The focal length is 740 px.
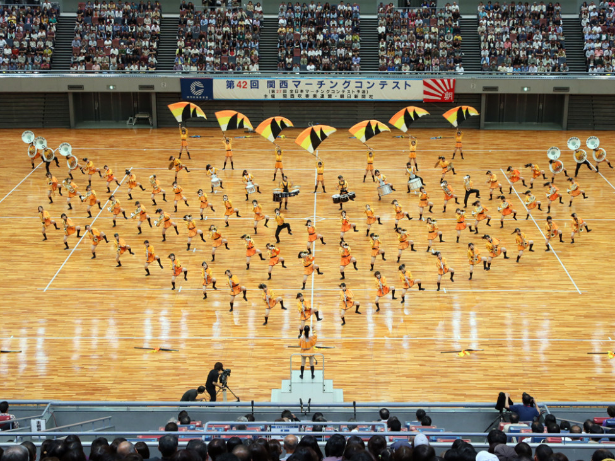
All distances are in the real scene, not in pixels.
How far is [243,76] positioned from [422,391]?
90.9 ft

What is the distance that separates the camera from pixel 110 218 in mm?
30210

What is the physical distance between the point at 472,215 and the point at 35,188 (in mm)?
19381

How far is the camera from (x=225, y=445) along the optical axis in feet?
29.5

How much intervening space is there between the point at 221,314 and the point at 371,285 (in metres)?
5.20

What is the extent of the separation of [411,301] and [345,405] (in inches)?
368

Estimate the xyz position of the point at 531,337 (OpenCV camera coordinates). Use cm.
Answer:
(642, 305, 2119)

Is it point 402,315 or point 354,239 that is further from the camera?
point 354,239

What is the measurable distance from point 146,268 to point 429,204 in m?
11.7

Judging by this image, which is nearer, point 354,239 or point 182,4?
point 354,239

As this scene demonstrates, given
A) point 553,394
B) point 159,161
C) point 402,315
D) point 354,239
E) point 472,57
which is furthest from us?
point 472,57

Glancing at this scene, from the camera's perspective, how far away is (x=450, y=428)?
567 inches

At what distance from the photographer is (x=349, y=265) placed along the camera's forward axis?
26.1m

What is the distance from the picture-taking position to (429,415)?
14481 mm

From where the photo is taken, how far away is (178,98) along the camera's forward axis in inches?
1697

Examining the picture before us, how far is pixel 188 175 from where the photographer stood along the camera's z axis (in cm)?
3543

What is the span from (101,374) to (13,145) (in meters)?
24.3

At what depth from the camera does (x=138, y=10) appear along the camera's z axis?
45.7m

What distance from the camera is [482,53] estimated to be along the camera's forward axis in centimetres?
4355

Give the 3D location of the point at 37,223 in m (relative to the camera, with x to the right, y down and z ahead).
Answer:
(-10.82, -0.28, 29.74)

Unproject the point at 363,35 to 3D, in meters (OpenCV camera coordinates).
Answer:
(3.44, -12.10, 45.83)

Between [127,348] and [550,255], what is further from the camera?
[550,255]

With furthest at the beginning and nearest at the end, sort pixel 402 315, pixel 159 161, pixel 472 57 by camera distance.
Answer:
pixel 472 57, pixel 159 161, pixel 402 315
